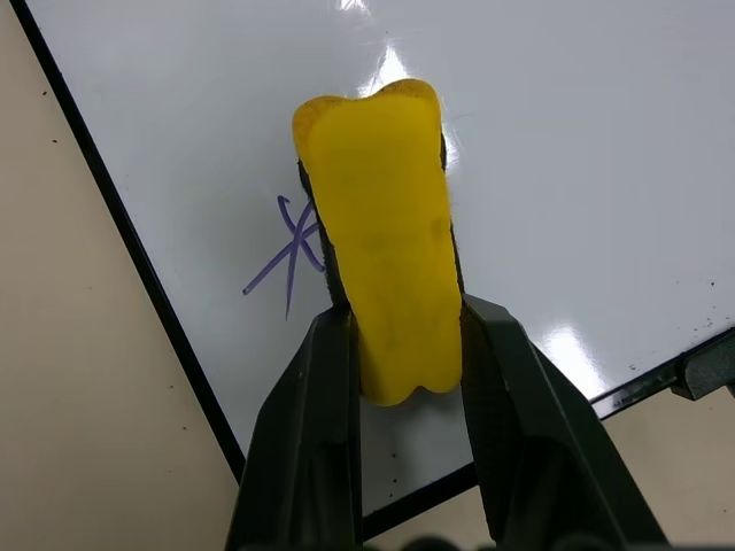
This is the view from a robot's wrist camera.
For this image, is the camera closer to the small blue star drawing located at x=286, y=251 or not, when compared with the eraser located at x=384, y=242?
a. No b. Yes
a.
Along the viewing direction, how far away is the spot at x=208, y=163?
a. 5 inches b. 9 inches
a.
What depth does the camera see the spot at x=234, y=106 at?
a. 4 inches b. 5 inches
b.
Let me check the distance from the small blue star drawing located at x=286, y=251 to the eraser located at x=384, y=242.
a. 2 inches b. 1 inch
a.
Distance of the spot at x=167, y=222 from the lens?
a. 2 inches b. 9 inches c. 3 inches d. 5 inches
d.
